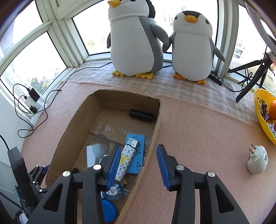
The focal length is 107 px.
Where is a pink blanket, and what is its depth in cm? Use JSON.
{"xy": [198, 131], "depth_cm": 20.0}
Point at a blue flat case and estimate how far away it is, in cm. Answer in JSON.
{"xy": [138, 153], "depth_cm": 18.6}
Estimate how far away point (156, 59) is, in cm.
27.0
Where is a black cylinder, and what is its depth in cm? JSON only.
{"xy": [141, 115], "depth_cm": 22.3}
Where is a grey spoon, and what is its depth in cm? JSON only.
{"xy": [100, 146], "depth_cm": 18.2}
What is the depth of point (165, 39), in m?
0.218
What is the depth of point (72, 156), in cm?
20.2
